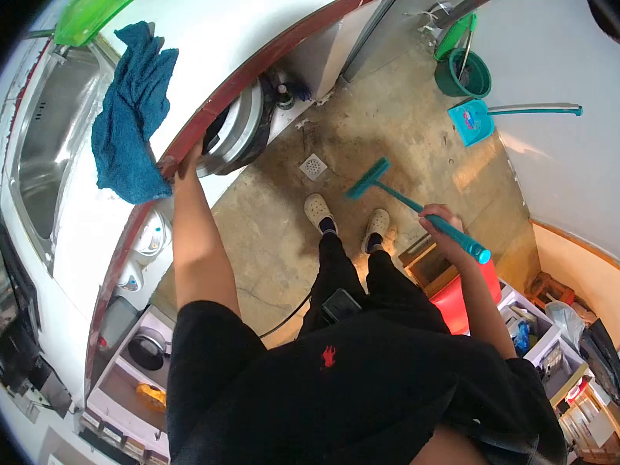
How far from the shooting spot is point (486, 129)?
1.055m

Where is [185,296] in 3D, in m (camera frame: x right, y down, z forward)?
(-0.153, 0.075, 0.254)

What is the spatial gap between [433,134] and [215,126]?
112.9 centimetres

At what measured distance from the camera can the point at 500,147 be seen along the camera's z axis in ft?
3.730

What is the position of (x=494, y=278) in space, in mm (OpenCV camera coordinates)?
(788, 185, 778)

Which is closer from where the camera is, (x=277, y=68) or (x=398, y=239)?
(x=277, y=68)

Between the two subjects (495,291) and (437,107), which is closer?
(495,291)

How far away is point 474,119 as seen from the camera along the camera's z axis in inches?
41.23

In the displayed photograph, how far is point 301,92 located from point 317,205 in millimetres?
539

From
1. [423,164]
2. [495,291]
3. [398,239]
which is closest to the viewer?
[495,291]

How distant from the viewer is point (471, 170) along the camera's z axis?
1177 mm

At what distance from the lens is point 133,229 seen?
0.305m

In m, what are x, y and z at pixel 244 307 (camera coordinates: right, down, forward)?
(-0.416, 0.459, 1.389)

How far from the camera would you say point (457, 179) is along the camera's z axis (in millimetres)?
1174

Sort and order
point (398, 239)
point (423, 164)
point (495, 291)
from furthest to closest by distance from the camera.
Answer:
1. point (398, 239)
2. point (423, 164)
3. point (495, 291)

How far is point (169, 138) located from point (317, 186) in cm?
94.9

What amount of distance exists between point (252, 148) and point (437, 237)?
57.6cm

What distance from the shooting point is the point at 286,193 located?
1.158 m

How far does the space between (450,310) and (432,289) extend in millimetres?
194

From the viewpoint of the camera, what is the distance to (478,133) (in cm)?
107.1

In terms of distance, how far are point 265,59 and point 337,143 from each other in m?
0.911

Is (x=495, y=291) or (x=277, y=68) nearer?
(x=495, y=291)

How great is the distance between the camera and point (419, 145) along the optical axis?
111.1 centimetres
